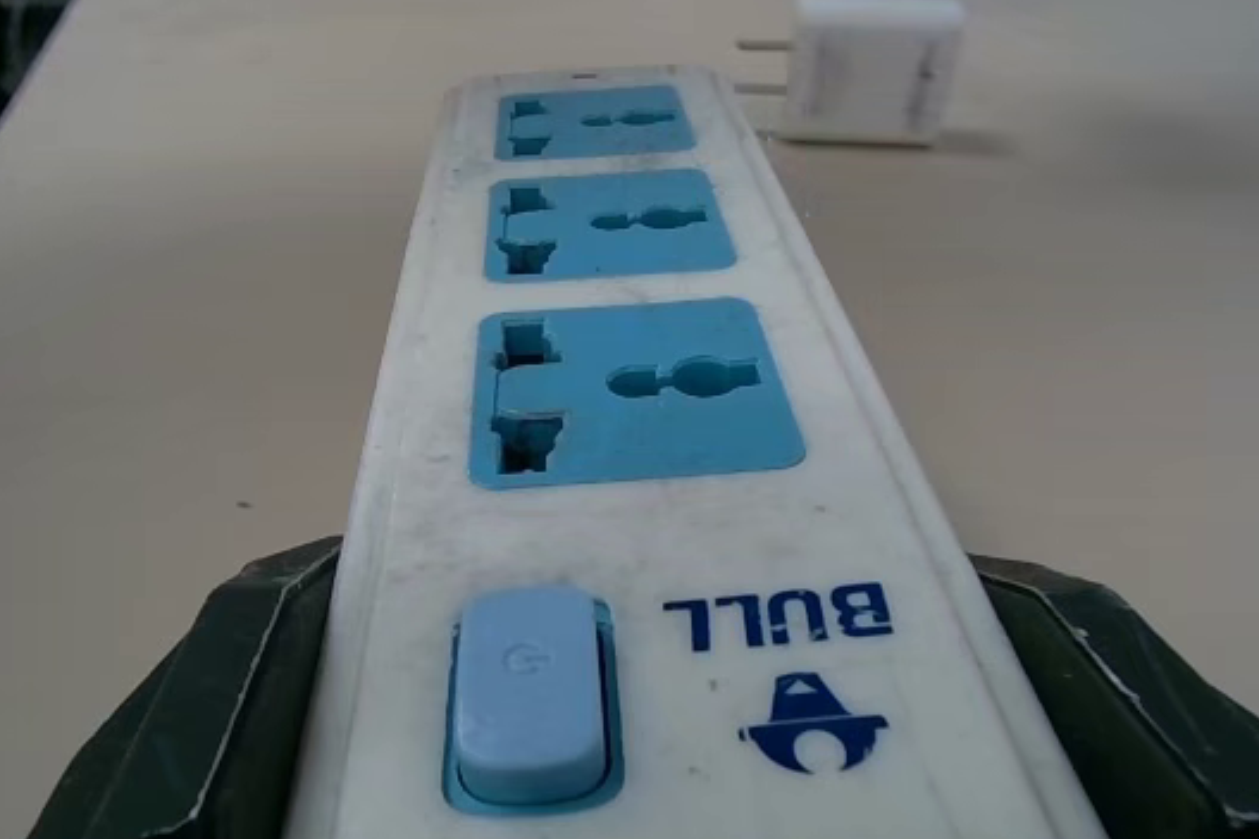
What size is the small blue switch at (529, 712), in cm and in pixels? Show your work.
Actual size ≈ 1.6 cm
Opposite edges: (529, 587), (529, 804)
Size in the image = 804 − 587 = 217 px
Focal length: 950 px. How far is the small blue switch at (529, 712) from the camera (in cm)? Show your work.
Distance from the camera = focal length × actual size ÷ size in the image = 950 × 1.6 ÷ 217 = 7.0 cm
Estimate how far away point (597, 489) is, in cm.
8.7
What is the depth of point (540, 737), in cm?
6.5
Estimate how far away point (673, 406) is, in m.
0.097
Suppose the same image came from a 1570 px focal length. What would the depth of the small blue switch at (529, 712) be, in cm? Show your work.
Distance from the camera = focal length × actual size ÷ size in the image = 1570 × 1.6 ÷ 217 = 11.6 cm
